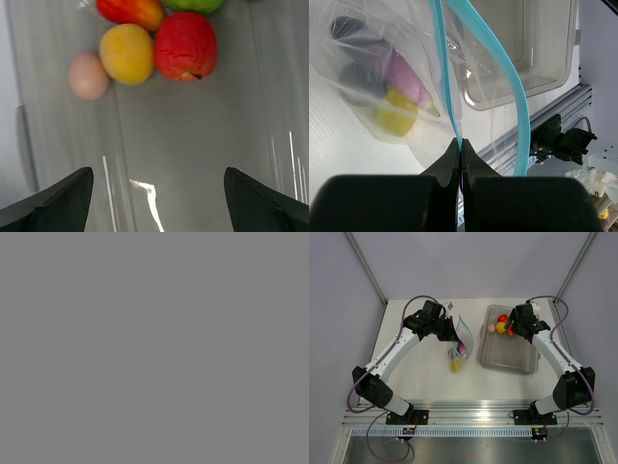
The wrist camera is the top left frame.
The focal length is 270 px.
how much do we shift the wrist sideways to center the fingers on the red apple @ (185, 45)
right by 26 mm
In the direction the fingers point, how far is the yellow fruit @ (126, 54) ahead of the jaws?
160 mm
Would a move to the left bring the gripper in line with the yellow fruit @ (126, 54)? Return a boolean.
true
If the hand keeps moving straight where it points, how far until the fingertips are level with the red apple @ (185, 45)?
152 mm
